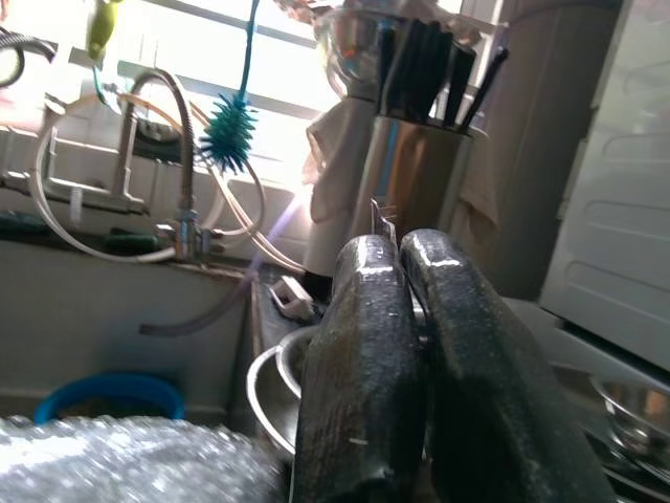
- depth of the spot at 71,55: 53.0cm
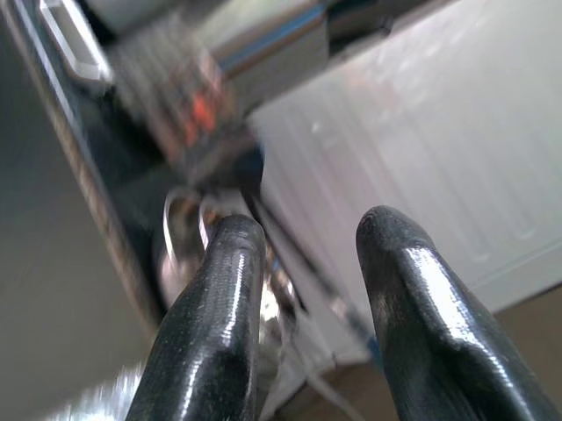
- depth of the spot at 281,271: 56.2cm
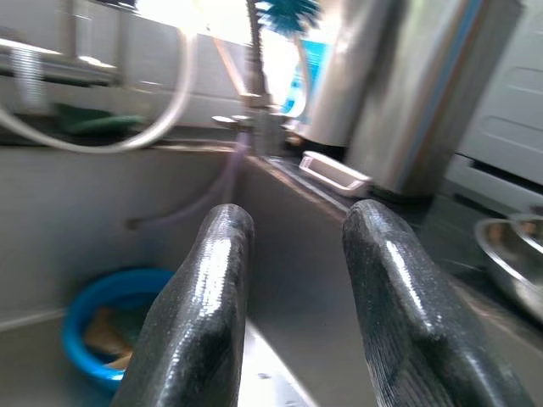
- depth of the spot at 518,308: 23.2cm
